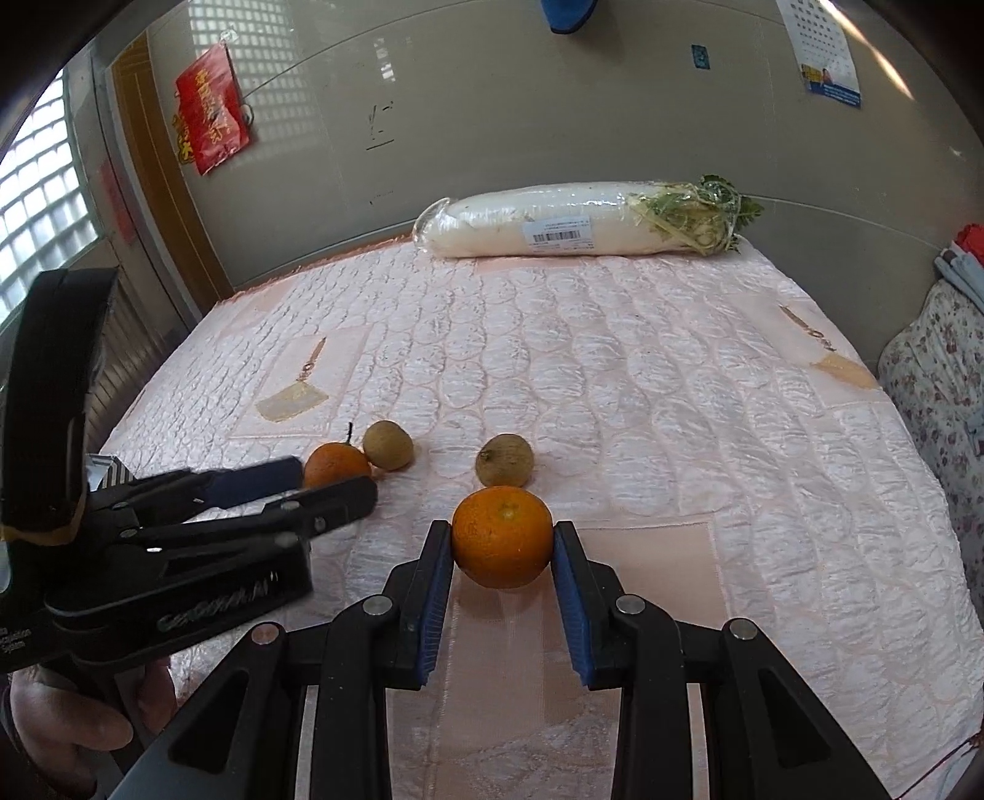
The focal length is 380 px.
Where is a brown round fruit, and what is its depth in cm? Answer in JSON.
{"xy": [503, 462], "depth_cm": 15.4}
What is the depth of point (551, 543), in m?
0.113
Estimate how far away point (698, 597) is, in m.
0.113
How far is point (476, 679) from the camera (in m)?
0.112
